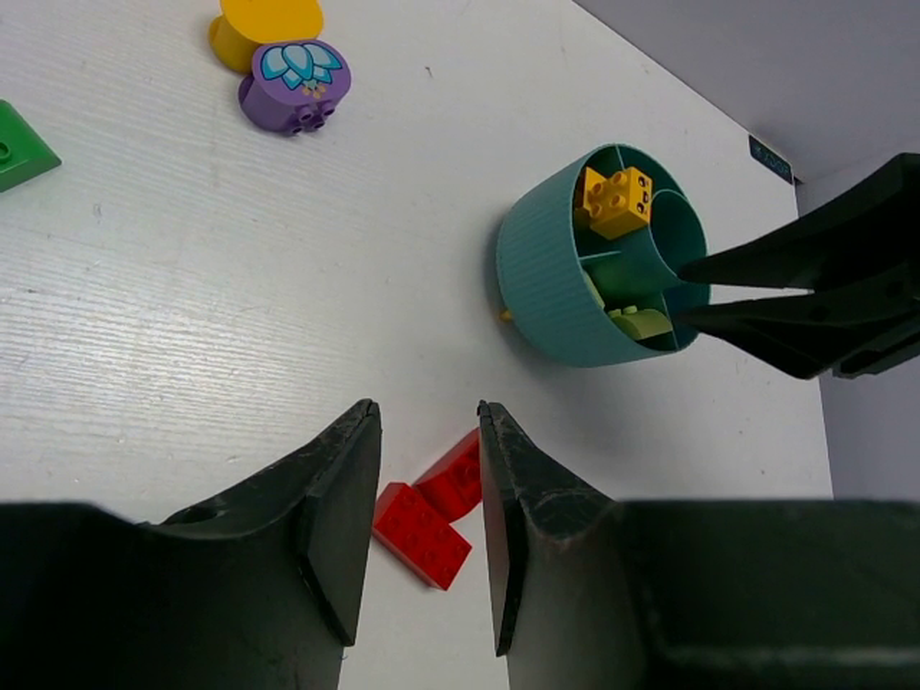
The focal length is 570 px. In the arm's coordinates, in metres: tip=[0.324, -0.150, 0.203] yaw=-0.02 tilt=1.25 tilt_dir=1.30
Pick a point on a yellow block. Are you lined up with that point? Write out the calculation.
Yellow block: pixel (247, 25)
Going straight down, the gripper lands at: (229, 463)
Gap right in the image ≈ -0.028 m (as if seen from straight overhead; perspective puts the point's pixel right of the landing spot)
Gap up in the image ≈ 0.241 m
Image right, in the arm's axes = (cos(yaw), sin(yaw)) = (cos(-0.02), sin(-0.02)) = (1.000, -0.020)
Image up, in the arm's axes = (-sin(yaw), cos(yaw)) = (0.020, 1.000)
Move = gap right × image right + gap up × image up = -0.028 × (1.000, -0.020) + 0.241 × (0.020, 1.000) = (-0.023, 0.242) m
Target = tip + move = (0.324, -0.150) + (-0.023, 0.242) = (0.301, 0.092) m
Distance to move = √((-0.023)² + 0.242²) = 0.243 m
Lined up (within 0.02 m)? 0.243 ≥ 0.02, so no
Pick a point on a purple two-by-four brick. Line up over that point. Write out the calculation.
Purple two-by-four brick: pixel (295, 86)
Going straight down, the gripper lands at: (229, 463)
Gap right in the image ≈ 0.003 m
Gap up in the image ≈ 0.213 m
Image right, in the arm's axes = (cos(yaw), sin(yaw)) = (cos(-0.02), sin(-0.02)) = (1.000, -0.020)
Image up, in the arm's axes = (-sin(yaw), cos(yaw)) = (0.020, 1.000)
Move = gap right × image right + gap up × image up = 0.003 × (1.000, -0.020) + 0.213 × (0.020, 1.000) = (0.007, 0.213) m
Target = tip + move = (0.324, -0.150) + (0.007, 0.213) = (0.331, 0.063) m
Distance to move = √(0.007² + 0.213²) = 0.213 m
Lined up before moving (within 0.02 m)? 0.213 ≥ 0.02, so no
